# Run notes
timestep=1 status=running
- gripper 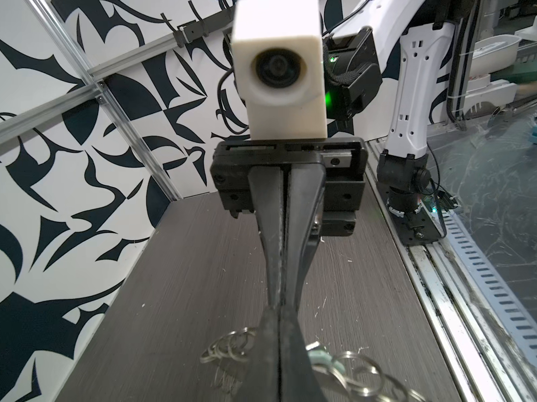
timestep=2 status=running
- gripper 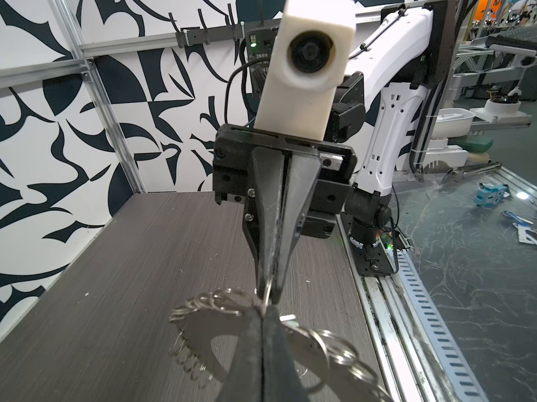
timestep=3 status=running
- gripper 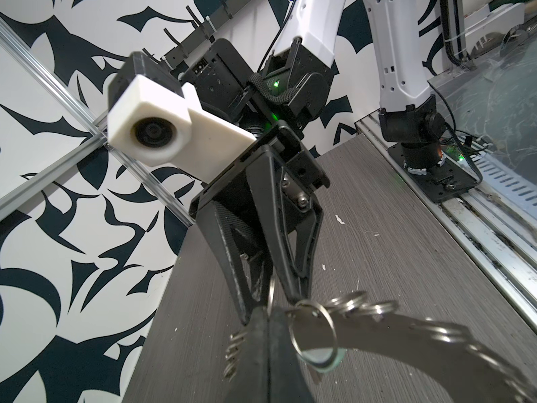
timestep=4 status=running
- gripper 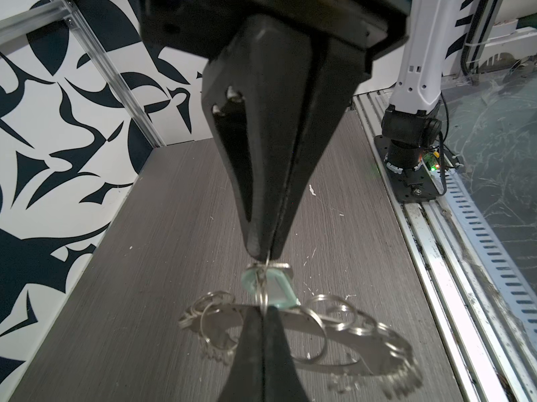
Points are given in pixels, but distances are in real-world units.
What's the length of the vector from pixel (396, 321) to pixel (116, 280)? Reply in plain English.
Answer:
Measured in 3D, the distance from pixel (396, 321) to pixel (116, 280) is 55.2 cm.
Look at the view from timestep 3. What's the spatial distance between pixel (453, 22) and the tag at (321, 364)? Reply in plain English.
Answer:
A straight line from pixel (453, 22) to the tag at (321, 364) would be 82.1 cm long.
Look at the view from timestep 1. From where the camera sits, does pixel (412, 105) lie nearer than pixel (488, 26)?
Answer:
Yep.
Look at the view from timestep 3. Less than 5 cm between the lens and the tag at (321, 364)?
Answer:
Nope.
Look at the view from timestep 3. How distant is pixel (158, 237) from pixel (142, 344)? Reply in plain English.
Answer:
The real-world distance between pixel (142, 344) and pixel (158, 237) is approximately 31.2 cm.
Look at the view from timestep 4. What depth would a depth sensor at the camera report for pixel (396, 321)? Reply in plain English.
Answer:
Relative to the camera, pixel (396, 321) sits at a depth of 34.2 cm.
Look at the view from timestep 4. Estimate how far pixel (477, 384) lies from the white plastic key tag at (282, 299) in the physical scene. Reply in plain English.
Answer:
The straight-line distance between the white plastic key tag at (282, 299) and pixel (477, 384) is 35.3 cm.
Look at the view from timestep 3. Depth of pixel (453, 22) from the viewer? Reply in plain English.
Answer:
The estimated depth of pixel (453, 22) from the camera is 56.8 cm.
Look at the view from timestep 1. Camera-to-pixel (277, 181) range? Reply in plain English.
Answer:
By my estimate, pixel (277, 181) is 12.7 cm from the camera.
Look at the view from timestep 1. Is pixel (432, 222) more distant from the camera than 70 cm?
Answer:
Nope.
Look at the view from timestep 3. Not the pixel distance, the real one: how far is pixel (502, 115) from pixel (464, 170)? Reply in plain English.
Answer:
Pixel (502, 115) and pixel (464, 170) are 16.0 cm apart.
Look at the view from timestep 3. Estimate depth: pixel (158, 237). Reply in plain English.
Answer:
The scene depth at pixel (158, 237) is 80.4 cm.
